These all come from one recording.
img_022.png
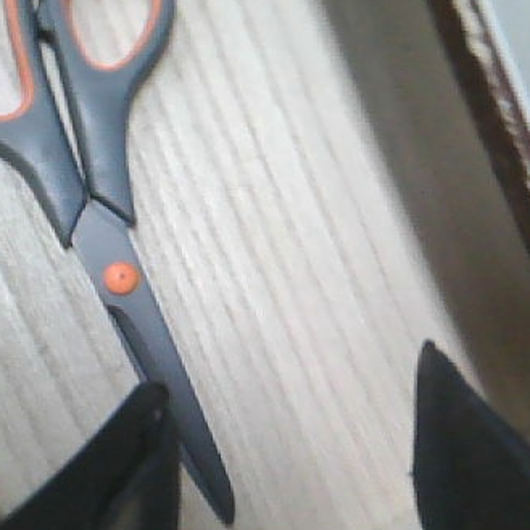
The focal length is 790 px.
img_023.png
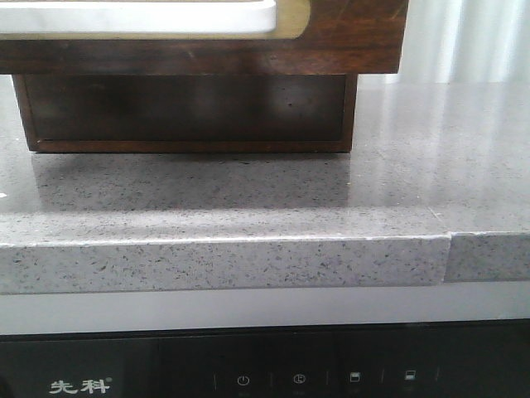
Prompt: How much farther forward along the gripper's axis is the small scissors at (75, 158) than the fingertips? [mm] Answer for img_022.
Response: 125

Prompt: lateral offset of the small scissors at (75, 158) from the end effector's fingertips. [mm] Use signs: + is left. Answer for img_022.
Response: +66

